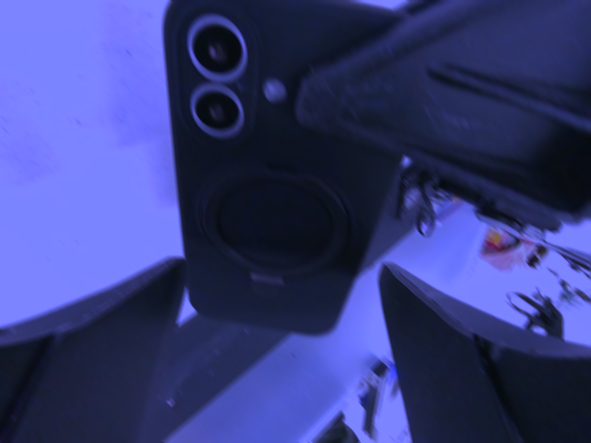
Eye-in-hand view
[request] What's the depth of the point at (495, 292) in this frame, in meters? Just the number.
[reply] 2.607
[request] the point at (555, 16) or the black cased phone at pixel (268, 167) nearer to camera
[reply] point at (555, 16)
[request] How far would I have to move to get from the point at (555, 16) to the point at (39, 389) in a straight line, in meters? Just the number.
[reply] 0.125
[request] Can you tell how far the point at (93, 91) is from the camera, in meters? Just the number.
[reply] 0.165
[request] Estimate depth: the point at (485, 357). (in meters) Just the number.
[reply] 0.067
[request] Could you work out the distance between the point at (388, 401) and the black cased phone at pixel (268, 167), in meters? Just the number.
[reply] 0.990
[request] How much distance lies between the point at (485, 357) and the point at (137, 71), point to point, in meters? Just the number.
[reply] 0.183
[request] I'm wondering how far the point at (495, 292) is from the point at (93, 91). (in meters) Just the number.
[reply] 2.944
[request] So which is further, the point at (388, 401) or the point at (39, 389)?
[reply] point at (388, 401)
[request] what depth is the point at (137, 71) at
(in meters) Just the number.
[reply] 0.174
